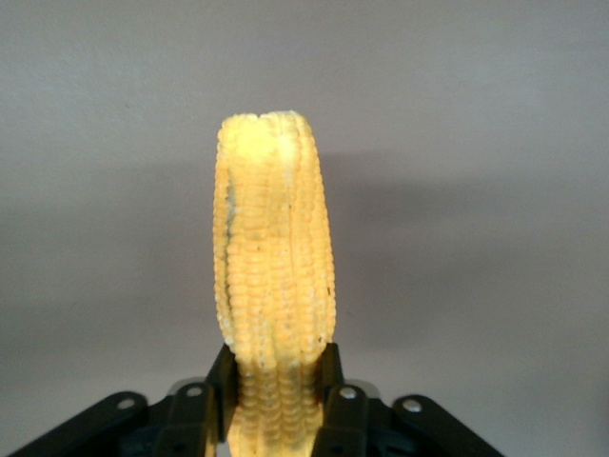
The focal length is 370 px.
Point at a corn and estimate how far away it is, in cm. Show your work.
Pixel: (273, 264)
Endpoints: (215, 287), (333, 282)
Apparent span = √((333 - 215)² + (287 - 282)²) = 118 px
Physical span ≈ 4.7 cm
Distance = focal length × physical span / apparent span = 370 × 4.7 / 118 = 14.7 cm
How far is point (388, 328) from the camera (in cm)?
31.0
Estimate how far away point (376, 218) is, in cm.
28.6
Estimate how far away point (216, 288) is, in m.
0.143
